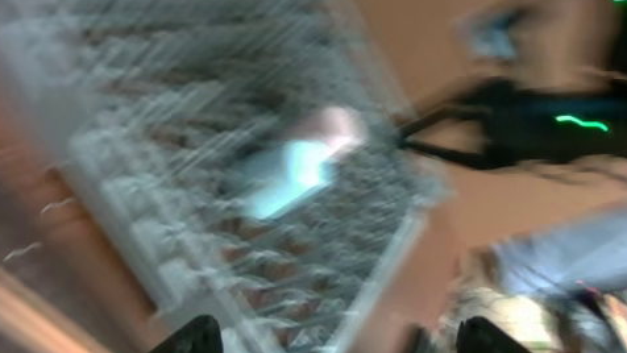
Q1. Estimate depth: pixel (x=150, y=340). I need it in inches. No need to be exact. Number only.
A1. 15

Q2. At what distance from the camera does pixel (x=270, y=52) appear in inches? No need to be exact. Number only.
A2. 25

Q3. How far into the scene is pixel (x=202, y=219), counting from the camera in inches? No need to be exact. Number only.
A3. 18

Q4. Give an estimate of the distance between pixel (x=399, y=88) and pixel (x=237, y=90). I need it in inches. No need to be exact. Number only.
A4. 18

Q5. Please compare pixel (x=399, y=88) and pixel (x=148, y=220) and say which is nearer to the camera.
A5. pixel (x=148, y=220)

